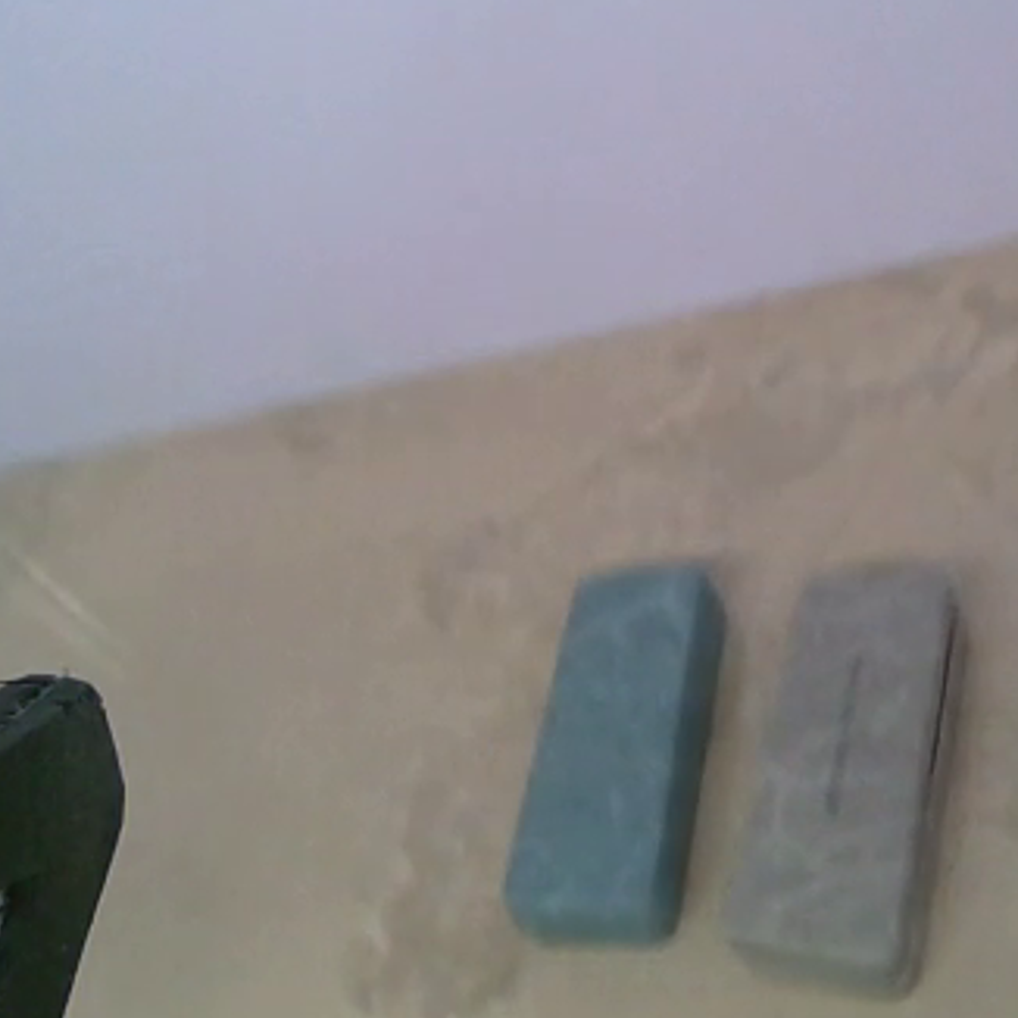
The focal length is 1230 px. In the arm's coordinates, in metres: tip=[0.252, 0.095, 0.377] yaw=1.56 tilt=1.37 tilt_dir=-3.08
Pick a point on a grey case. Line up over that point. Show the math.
Grey case: at (832, 885)
Spot straight below the gripper: below the picture
Error right in the picture ≈ -0.063 m
Error up in the picture ≈ 0.162 m
Picture right, in the arm's axes = (cos(yaw), sin(yaw)) = (cos(1.56), sin(1.56)) = (0.011, 1.000)
Picture up, in the arm's axes = (-sin(yaw), cos(yaw)) = (-1.000, 0.011)
Move = error right × picture right + error up × picture up = -0.063 × (0.011, 1.000) + 0.162 × (-1.000, 0.011) = (-0.163, -0.061) m
Goal = tip + move = (0.252, 0.095) + (-0.163, -0.061) = (0.089, 0.034) m
Distance to move = √((-0.163)² + (-0.061)²) = 0.174 m
Lined up before moving (within 0.02 m)? 0.174 ≥ 0.02, so no
